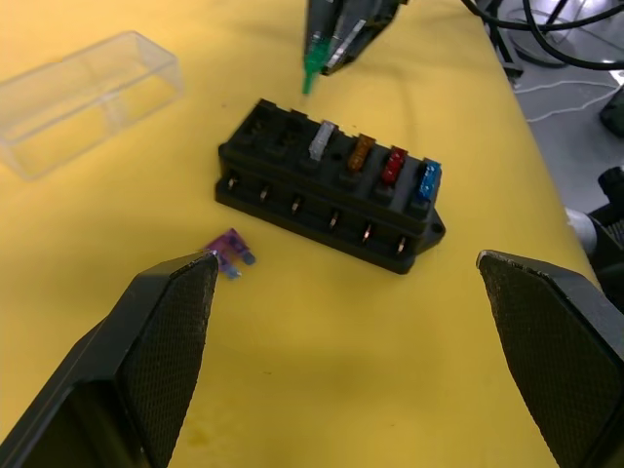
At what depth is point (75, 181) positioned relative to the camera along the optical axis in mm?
173

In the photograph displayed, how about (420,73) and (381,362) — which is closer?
(381,362)

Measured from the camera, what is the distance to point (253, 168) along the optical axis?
166mm

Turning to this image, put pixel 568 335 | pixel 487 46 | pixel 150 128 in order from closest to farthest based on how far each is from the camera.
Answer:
pixel 568 335 → pixel 150 128 → pixel 487 46

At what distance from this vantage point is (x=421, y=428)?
132mm

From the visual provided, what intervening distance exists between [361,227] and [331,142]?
4.0cm

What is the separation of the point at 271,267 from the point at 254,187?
0.04m

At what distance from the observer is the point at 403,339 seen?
6.02 inches

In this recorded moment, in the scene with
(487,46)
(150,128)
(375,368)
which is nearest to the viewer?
(375,368)

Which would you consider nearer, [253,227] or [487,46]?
[253,227]

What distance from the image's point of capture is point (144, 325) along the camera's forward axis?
63 mm

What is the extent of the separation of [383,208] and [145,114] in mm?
136

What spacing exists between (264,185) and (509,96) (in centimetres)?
20.1

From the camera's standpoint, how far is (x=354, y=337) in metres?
0.15

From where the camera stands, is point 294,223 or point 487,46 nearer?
point 294,223

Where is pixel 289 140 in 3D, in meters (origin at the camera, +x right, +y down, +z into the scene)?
(-0.011, -0.040, 0.172)

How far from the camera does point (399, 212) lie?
0.508 feet

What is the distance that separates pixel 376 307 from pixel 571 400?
0.320 feet

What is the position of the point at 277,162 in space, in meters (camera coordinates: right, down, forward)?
(-0.015, -0.029, 0.164)

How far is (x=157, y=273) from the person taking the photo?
7.6cm

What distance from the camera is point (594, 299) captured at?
0.225ft

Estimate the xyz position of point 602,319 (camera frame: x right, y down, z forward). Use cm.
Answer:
(4.9, 1.5, 6.4)

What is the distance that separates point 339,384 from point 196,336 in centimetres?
7.3
